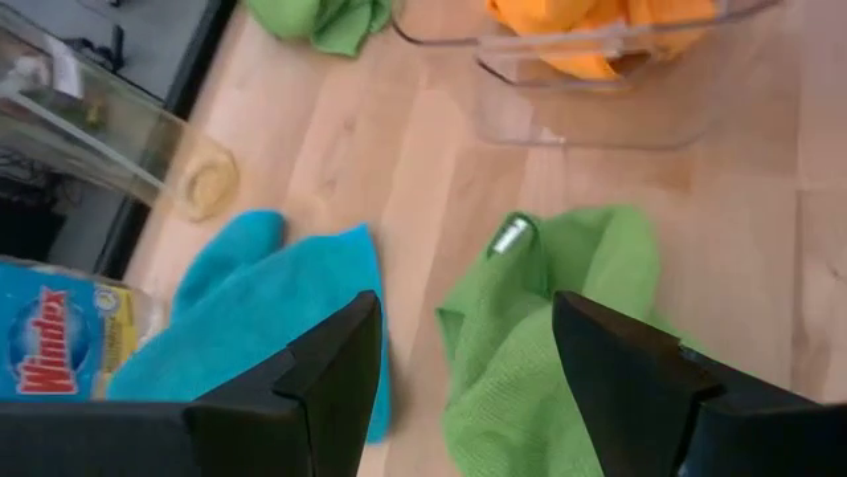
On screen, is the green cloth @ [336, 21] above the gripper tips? yes
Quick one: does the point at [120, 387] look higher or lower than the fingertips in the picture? lower
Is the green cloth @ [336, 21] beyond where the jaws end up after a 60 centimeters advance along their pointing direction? no
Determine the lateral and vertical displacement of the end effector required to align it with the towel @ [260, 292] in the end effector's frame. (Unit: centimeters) left by 11.9 centimeters / down by 6.9 centimeters
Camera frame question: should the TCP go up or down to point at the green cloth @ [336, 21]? up
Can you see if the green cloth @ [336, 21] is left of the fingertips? yes
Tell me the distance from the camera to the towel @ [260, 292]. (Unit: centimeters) about 27.6 centimeters
